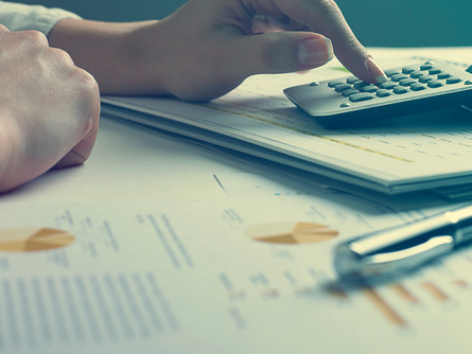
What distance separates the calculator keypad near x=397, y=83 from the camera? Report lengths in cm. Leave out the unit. 58
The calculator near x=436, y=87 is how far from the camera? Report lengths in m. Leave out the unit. 0.56
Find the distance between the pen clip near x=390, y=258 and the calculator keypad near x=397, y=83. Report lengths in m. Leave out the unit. 0.19
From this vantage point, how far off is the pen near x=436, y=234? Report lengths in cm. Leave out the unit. 42
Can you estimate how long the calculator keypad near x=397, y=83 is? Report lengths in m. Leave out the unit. 0.07
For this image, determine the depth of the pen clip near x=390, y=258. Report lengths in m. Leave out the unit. 0.39
